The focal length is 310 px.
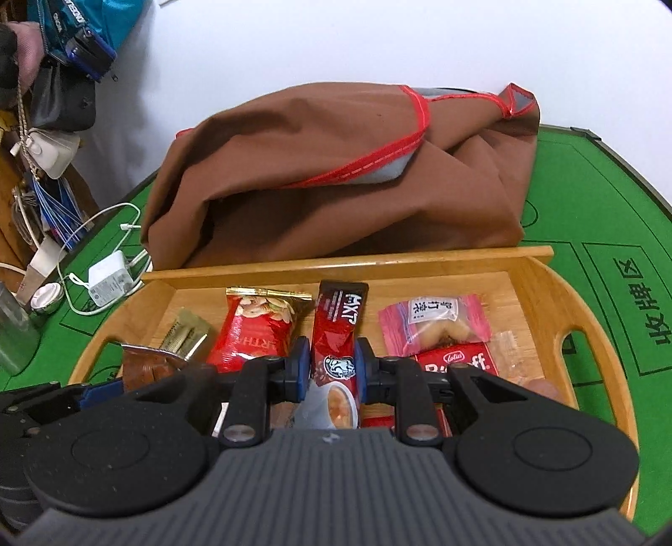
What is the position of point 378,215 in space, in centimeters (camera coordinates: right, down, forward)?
(3.3, -3.7, 21.5)

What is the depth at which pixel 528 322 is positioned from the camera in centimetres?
18.4

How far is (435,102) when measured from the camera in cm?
29.7

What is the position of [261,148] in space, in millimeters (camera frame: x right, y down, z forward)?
(-57, -98, 239)

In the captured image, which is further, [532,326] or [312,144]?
[312,144]

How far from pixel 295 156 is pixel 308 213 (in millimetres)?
45

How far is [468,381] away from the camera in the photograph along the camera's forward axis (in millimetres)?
78

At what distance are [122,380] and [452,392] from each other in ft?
0.573

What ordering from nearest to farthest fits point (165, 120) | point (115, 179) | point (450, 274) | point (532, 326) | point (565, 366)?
1. point (565, 366)
2. point (532, 326)
3. point (450, 274)
4. point (165, 120)
5. point (115, 179)

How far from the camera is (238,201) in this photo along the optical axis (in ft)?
0.769

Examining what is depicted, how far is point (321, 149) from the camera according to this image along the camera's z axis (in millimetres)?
228

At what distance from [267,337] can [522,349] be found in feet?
0.531

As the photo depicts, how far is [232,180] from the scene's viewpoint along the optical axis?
20.5 cm

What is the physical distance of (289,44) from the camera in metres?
0.524

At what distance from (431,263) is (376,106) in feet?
0.474

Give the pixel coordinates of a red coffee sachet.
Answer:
(338, 336)

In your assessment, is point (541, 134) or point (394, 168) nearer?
point (394, 168)

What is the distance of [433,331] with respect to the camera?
0.572 ft
